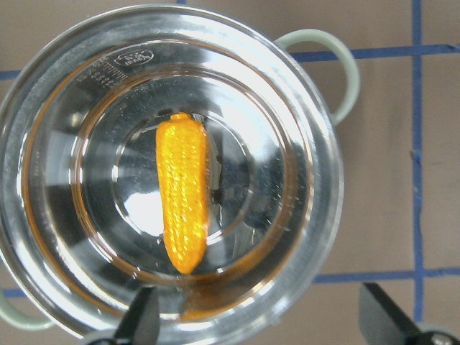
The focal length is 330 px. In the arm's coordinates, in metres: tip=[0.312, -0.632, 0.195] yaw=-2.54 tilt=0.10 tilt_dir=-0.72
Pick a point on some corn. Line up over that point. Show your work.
Corn: pixel (181, 136)
Spot straight below the gripper: (249, 237)
Error right in the image ≈ -0.054 m
Error up in the image ≈ 0.091 m
Image right, in the arm's axes = (cos(yaw), sin(yaw)) = (cos(-2.54), sin(-2.54)) = (-0.824, -0.566)
Image up, in the arm's axes = (-sin(yaw), cos(yaw)) = (0.566, -0.824)
Move = error right × image right + error up × image up = -0.054 × (-0.824, -0.566) + 0.091 × (0.566, -0.824) = (0.096, -0.044) m
New position = tip + move = (0.312, -0.632) + (0.096, -0.044) = (0.408, -0.676) m
Length of the move = √(0.096² + (-0.044)²) = 0.106 m
Lined up to begin with (within 0.02 m)? 0.106 ≥ 0.02, so no
